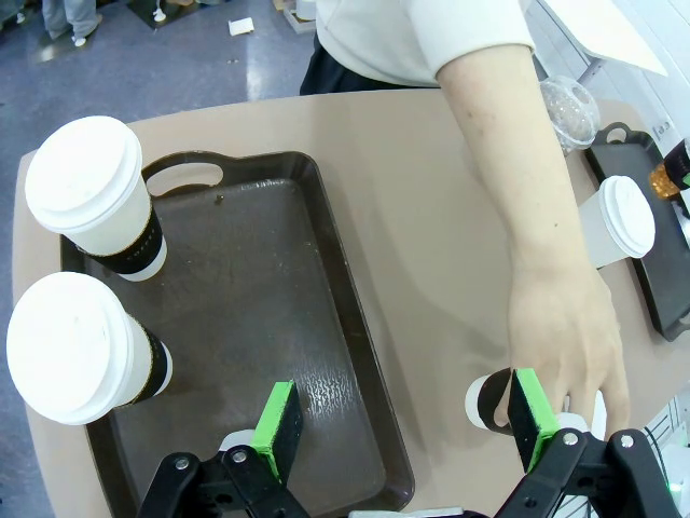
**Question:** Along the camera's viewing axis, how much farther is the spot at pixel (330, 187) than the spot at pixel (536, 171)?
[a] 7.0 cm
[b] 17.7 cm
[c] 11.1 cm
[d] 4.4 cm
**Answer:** [b] 17.7 cm

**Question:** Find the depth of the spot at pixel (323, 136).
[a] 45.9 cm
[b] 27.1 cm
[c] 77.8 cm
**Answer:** [a] 45.9 cm

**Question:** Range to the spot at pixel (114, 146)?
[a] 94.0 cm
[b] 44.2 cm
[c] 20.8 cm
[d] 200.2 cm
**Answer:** [c] 20.8 cm

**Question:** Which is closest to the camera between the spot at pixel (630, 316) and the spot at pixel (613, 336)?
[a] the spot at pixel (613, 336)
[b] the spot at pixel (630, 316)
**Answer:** [a] the spot at pixel (613, 336)

